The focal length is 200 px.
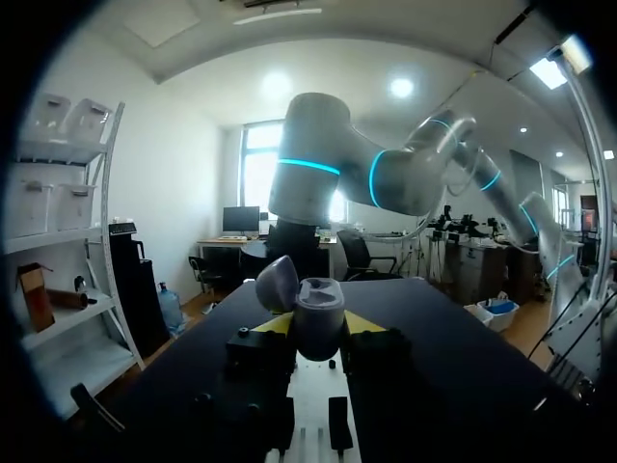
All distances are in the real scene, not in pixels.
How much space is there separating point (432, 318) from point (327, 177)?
0.403m

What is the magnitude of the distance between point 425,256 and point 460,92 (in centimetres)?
232.5

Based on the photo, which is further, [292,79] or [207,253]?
[207,253]

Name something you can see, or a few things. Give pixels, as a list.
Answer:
- case [318,313]

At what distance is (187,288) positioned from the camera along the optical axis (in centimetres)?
208.0

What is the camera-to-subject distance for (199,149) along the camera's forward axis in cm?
224.7

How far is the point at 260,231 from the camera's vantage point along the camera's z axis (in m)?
2.607

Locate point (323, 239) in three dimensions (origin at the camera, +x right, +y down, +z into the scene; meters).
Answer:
(0.064, 0.041, 2.284)

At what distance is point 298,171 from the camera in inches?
9.95

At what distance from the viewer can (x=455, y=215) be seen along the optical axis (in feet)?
8.227

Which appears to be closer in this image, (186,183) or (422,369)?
(422,369)

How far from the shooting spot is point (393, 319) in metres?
0.424

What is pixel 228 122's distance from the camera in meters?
2.694

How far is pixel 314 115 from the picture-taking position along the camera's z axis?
0.779ft

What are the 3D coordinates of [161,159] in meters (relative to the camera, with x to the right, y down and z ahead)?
(-1.666, -0.814, 1.576)

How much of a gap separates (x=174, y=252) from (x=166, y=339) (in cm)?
103.5

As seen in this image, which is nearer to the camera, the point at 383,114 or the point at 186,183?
the point at 186,183

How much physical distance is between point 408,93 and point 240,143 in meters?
2.679
